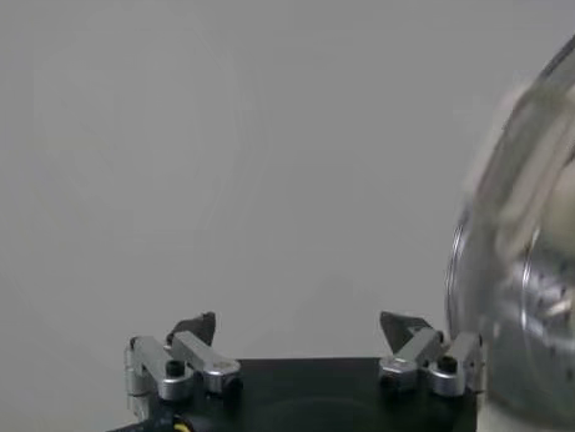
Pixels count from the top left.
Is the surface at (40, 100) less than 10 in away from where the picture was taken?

no

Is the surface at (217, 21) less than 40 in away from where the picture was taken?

yes

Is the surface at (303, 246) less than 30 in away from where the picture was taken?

yes

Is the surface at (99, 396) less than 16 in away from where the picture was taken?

no

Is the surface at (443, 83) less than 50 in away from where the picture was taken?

yes

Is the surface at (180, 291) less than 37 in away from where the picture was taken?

yes

